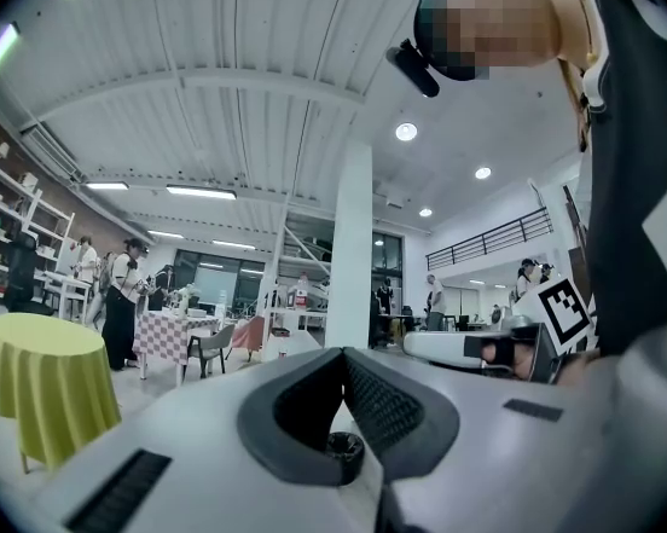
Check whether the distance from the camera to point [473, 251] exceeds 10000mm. nope
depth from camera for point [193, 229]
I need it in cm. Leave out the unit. 432.7
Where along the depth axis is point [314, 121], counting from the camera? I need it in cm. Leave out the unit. 165.0
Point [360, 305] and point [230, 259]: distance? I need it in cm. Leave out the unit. 525.7
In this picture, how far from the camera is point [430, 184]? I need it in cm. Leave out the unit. 541.4
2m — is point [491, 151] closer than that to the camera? nope
